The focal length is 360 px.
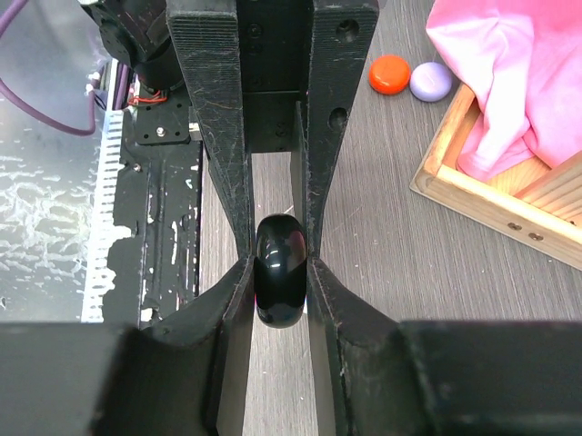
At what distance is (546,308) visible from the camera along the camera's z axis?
356 mm

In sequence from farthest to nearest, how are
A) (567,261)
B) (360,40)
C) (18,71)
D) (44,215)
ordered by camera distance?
(18,71), (44,215), (567,261), (360,40)

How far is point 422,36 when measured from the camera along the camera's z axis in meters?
0.458

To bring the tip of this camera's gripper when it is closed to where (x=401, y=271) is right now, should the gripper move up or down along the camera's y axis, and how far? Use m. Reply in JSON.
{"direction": "down", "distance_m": 0.034}

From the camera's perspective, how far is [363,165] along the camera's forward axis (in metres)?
0.415

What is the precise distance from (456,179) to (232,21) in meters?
0.297

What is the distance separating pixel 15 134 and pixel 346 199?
1.427ft

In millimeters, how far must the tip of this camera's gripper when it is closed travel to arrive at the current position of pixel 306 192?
32

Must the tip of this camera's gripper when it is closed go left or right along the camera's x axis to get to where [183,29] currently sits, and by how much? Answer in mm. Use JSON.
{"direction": "left", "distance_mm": 30}

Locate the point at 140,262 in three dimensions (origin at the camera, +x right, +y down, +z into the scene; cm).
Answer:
(-16.4, 4.5, 40.0)

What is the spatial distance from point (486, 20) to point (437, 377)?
0.470 meters

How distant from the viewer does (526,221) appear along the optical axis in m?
0.335

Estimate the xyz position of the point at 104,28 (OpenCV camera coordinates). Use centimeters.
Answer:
(-17.3, -18.4, 33.7)

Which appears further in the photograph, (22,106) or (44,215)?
(44,215)

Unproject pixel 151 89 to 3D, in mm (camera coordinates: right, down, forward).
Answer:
(-168, -166, 443)

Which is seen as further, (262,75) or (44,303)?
(44,303)

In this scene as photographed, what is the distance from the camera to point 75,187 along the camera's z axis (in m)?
0.433

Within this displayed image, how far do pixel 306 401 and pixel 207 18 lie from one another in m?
0.342

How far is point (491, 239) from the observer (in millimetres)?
380

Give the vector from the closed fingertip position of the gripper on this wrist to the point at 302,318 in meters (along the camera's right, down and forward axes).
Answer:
(0.019, 0.083, 0.223)

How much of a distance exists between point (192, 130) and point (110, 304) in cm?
22.0

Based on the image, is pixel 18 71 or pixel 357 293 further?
pixel 18 71

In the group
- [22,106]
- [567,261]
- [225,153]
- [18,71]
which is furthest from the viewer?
[18,71]

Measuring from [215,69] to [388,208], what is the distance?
31.1 cm

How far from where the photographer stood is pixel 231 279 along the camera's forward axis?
11.5 cm

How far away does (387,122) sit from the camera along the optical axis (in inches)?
16.84

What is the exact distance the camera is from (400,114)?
42.9 cm
